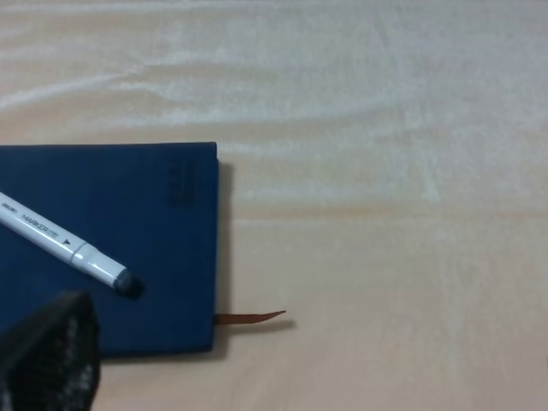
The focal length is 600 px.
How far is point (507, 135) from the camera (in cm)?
49.2
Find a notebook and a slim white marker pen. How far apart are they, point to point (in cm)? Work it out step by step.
Notebook: pixel (140, 202), depth ≈ 40.8 cm
Slim white marker pen: pixel (63, 244), depth ≈ 36.6 cm
Difference in the image plane ≈ 4.2 cm
Depth difference = 40.8 - 36.6 = 4.2 cm
Straight-line distance = √(difference in the image plane² + depth difference²) = √(4.2² + 4.2²) = 5.9 cm
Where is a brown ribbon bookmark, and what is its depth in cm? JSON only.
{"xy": [222, 320], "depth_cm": 36.8}
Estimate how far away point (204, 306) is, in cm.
36.6
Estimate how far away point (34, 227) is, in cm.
37.2
